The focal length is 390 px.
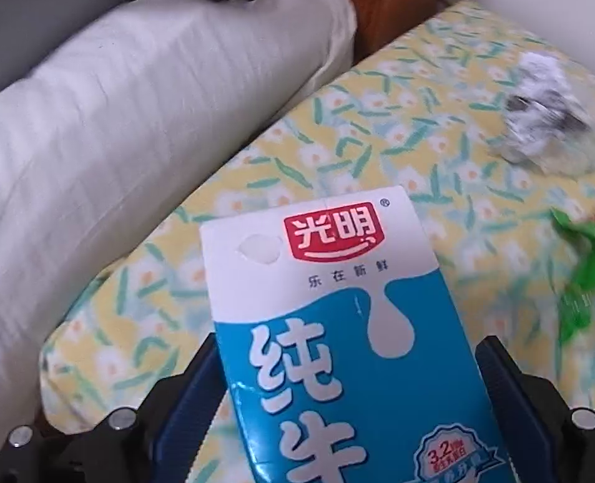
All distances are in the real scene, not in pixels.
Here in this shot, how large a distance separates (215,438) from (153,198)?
0.14 meters

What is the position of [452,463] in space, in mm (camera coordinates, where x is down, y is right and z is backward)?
(56, 37, -78)

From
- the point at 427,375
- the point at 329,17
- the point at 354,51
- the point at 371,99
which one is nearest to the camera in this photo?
the point at 427,375

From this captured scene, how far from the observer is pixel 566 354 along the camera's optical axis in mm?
176

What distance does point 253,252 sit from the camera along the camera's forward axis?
104 millimetres

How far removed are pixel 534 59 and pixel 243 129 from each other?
0.650 ft

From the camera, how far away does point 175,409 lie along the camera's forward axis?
0.258ft

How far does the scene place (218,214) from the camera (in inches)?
8.21

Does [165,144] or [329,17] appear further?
[329,17]

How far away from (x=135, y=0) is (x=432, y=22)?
0.867 ft

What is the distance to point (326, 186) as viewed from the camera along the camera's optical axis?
0.22 meters

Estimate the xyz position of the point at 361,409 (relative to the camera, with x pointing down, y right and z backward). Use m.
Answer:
(0.041, 0.015, -0.086)

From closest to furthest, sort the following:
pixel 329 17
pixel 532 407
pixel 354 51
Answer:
pixel 532 407, pixel 329 17, pixel 354 51

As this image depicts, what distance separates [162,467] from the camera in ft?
0.22

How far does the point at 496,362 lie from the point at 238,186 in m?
0.17

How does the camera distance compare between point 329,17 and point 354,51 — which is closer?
point 329,17

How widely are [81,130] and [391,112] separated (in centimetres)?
19.8

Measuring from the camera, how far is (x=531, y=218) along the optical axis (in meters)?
0.22

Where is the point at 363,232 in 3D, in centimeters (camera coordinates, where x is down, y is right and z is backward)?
(-0.3, 1.8, -10.5)

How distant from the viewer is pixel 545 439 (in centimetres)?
5.9

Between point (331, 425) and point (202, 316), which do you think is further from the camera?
point (202, 316)

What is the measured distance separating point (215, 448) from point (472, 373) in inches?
4.87

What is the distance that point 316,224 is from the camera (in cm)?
10.6
